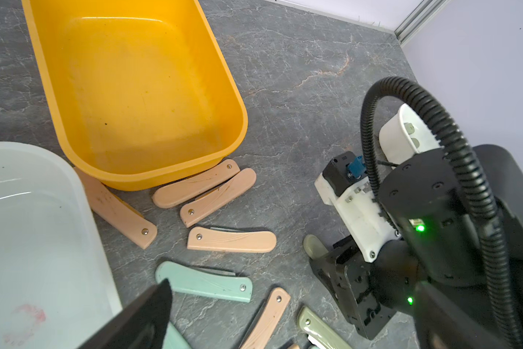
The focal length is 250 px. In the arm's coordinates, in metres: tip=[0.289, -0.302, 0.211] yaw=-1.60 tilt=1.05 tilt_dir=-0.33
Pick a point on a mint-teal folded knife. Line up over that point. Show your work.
Mint-teal folded knife: pixel (203, 281)
Spot straight below the gripper: (197, 303)
Offset right in the picture ≈ 0.002 m
Offset up in the picture ≈ 0.017 m
Picture right, in the arm's axes = (cos(yaw), sin(yaw)) = (cos(-1.60), sin(-1.60)) = (-0.029, -1.000)
Picture up, in the arm's axes = (-sin(yaw), cos(yaw)) = (1.000, -0.029)
Move = offset right × picture right + offset up × picture up = 0.002 × (-0.029, -1.000) + 0.017 × (1.000, -0.029) = (0.017, -0.002) m
Target = tip + move = (0.289, -0.302) + (0.017, -0.002) = (0.306, -0.304) m
Distance to move = √(0.017² + (-0.002)²) = 0.017 m
Lined up to begin with (within 0.02 m)? 0.017 < 0.02, so yes
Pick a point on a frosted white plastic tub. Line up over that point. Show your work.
Frosted white plastic tub: pixel (3, 227)
Spot straight below the gripper: (197, 303)
Offset right in the picture ≈ -0.166 m
Offset up in the picture ≈ 0.052 m
Picture right, in the arm's axes = (cos(yaw), sin(yaw)) = (cos(-1.60), sin(-1.60)) = (-0.029, -1.000)
Picture up, in the arm's axes = (-sin(yaw), cos(yaw)) = (1.000, -0.029)
Move = offset right × picture right + offset up × picture up = -0.166 × (-0.029, -1.000) + 0.052 × (1.000, -0.029) = (0.057, 0.164) m
Target = tip + move = (0.289, -0.302) + (0.057, 0.164) = (0.346, -0.138) m
Distance to move = √(0.057² + 0.164²) = 0.174 m
Lined up to begin with (within 0.02 m)? 0.174 ≥ 0.02, so no
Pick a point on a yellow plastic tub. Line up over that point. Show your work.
Yellow plastic tub: pixel (142, 86)
Spot straight below the gripper: (197, 303)
Offset right in the picture ≈ -0.102 m
Offset up in the picture ≈ 0.220 m
Picture right, in the arm's axes = (cos(yaw), sin(yaw)) = (cos(-1.60), sin(-1.60)) = (-0.029, -1.000)
Picture up, in the arm's axes = (-sin(yaw), cos(yaw)) = (1.000, -0.029)
Move = offset right × picture right + offset up × picture up = -0.102 × (-0.029, -1.000) + 0.220 × (1.000, -0.029) = (0.223, 0.096) m
Target = tip + move = (0.289, -0.302) + (0.223, 0.096) = (0.512, -0.206) m
Distance to move = √(0.223² + 0.096²) = 0.243 m
Lined up to begin with (within 0.02 m)? 0.243 ≥ 0.02, so no
